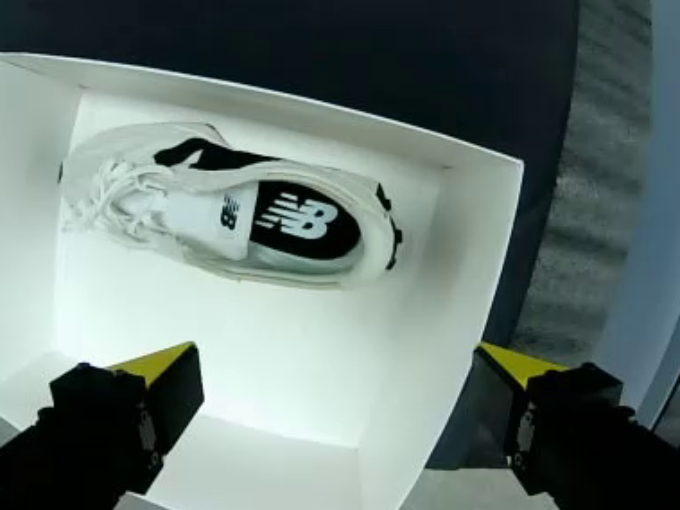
* **depth order the boxed sneaker at pixel 244,209 vs the point at 578,248 - farther:** The point at 578,248.
* **the point at 478,322 distance from lens:** 0.195 metres.
* **closest to lens, the point at 375,63 or the point at 104,376:** The point at 104,376.
* **foreground pick, the point at 158,193 vs the point at 250,288:** The point at 158,193.
* **the point at 478,322 ↔ the boxed sneaker at pixel 244,209 distance:** 0.161 metres.
